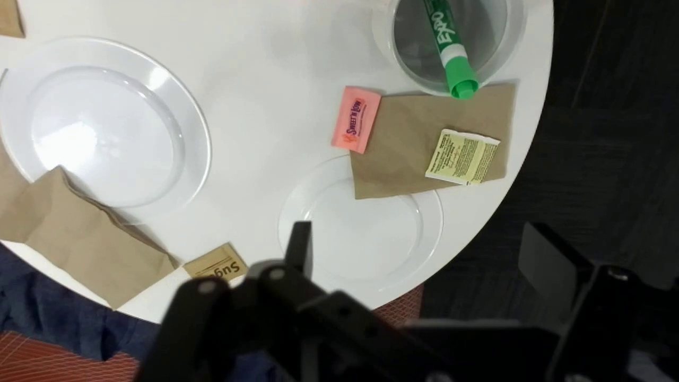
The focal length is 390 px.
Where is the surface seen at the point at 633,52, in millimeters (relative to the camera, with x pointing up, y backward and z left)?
(400, -1114, -829)

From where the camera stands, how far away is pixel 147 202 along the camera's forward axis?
401 millimetres

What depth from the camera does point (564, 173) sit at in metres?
1.299

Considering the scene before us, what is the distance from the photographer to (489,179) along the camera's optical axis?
1.397ft

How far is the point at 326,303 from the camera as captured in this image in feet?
0.310

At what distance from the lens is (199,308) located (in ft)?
0.323

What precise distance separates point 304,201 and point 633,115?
1252 millimetres

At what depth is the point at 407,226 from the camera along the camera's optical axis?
0.447 metres

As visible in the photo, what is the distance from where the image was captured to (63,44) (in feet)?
1.076

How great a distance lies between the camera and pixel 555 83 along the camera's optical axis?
3.759 feet

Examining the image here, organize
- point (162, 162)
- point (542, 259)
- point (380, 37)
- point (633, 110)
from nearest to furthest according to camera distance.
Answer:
point (542, 259) → point (380, 37) → point (162, 162) → point (633, 110)

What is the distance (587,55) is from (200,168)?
1166mm

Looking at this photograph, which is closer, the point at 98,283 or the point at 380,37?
the point at 380,37

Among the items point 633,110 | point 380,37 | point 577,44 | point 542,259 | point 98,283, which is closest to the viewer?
point 542,259

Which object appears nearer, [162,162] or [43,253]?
[162,162]

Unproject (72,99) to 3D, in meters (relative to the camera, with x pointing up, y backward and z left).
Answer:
(0.083, -0.347, 0.241)

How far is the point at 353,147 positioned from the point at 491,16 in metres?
0.169

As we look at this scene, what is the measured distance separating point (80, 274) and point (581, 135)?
1.344m

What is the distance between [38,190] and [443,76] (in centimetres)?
39.0

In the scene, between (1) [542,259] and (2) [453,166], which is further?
(2) [453,166]

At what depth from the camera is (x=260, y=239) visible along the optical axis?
0.441 m

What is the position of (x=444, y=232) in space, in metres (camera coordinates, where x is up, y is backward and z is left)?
(-0.048, -0.459, -0.119)

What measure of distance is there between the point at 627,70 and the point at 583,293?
134.9cm
